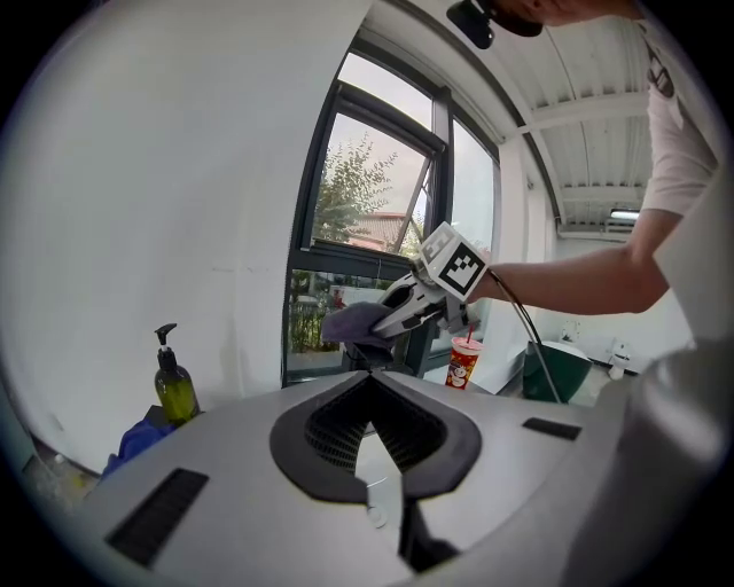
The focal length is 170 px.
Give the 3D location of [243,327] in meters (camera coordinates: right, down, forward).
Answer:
(-0.266, 0.082, 0.321)

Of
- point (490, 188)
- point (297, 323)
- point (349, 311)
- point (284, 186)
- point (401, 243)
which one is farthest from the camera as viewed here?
point (490, 188)

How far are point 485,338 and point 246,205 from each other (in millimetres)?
1764

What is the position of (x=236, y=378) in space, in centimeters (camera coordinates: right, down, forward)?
(-30.4, 20.9, 32.0)

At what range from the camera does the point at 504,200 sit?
121.1 centimetres

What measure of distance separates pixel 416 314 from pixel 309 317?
2.161 ft

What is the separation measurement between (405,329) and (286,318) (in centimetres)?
52.0

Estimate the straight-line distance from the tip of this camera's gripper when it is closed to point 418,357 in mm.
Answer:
991

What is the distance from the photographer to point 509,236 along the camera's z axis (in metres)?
1.190

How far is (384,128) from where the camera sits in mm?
725

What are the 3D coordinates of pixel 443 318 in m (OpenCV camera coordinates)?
(0.119, 0.046, 0.260)

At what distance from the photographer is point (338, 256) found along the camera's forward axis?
2.215 feet

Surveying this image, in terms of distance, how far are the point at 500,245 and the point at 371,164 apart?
1262 mm

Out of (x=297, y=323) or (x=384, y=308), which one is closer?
(x=384, y=308)

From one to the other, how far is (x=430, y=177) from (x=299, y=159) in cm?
88.3

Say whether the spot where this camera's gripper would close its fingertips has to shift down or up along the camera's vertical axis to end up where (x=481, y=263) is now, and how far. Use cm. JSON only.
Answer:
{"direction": "up", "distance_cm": 8.7}

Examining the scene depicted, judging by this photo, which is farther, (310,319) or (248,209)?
(310,319)

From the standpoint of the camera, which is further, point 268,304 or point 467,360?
point 467,360

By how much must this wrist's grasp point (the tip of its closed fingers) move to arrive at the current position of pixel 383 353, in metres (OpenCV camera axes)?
(0.017, 0.050, 0.158)

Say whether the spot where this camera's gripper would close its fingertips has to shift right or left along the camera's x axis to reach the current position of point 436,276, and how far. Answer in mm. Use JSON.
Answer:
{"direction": "right", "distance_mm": 74}

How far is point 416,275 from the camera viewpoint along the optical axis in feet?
0.884

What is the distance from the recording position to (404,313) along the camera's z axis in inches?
9.57

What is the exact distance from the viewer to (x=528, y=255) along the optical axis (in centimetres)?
119.0

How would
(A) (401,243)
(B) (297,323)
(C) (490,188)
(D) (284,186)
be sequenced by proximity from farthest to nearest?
(C) (490,188)
(A) (401,243)
(B) (297,323)
(D) (284,186)

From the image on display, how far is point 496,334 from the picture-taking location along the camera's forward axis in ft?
4.130

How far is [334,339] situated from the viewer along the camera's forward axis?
10.19 inches

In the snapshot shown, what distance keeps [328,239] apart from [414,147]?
2.552 ft
